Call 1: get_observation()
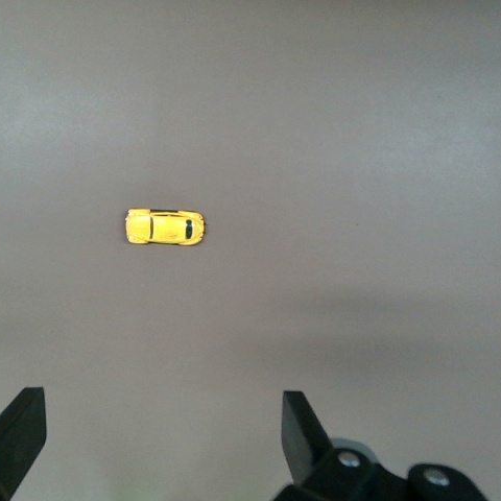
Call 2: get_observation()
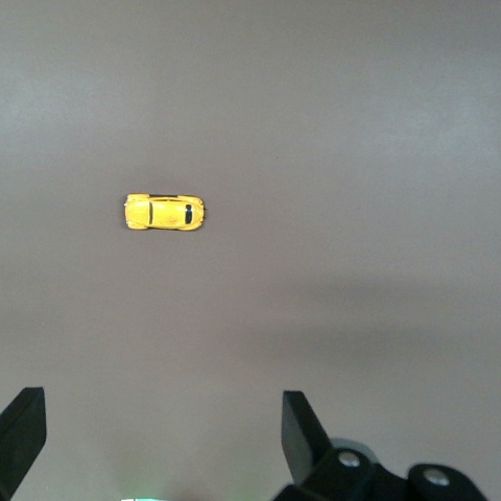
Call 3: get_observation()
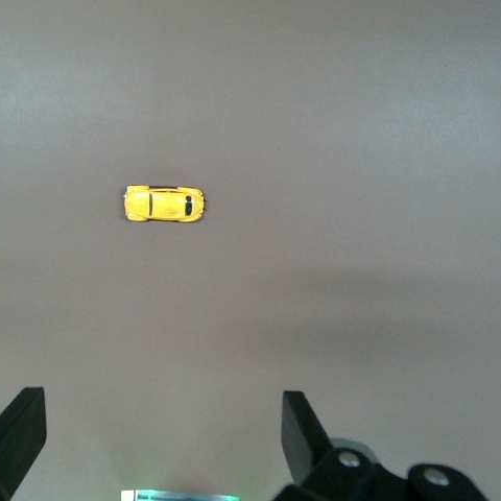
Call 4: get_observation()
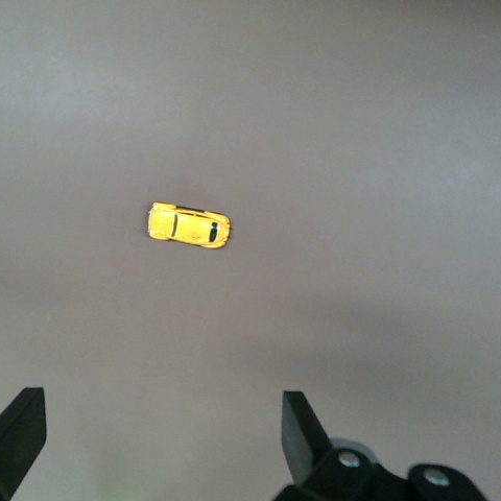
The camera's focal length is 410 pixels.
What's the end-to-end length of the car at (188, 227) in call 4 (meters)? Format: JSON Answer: {"result_m": 0.108}
